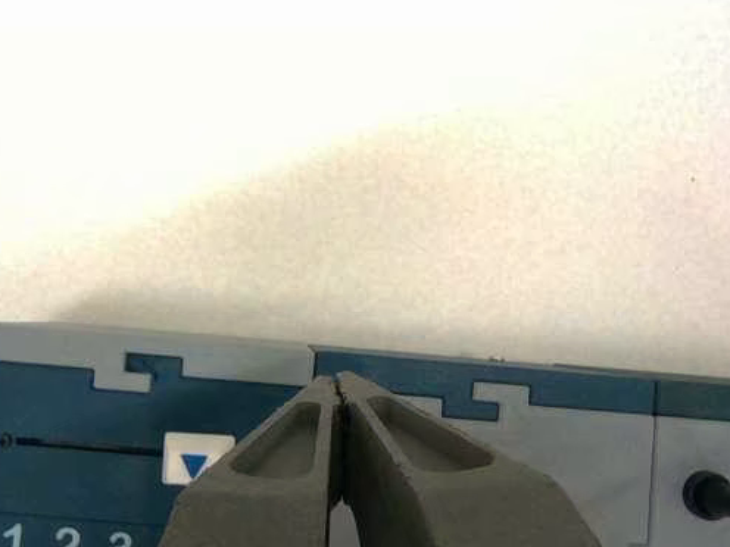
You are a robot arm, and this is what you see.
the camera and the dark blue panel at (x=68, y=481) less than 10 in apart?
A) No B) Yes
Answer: B
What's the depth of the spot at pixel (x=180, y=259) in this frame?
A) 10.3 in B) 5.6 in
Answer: A
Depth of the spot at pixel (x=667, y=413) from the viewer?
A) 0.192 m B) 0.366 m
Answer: A
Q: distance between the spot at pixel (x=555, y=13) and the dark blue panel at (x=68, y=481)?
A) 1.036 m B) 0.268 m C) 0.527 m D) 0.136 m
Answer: B
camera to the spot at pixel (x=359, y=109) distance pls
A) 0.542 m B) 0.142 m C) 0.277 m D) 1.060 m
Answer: C
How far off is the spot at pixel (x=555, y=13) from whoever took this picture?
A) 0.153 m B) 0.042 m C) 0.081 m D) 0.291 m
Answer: D
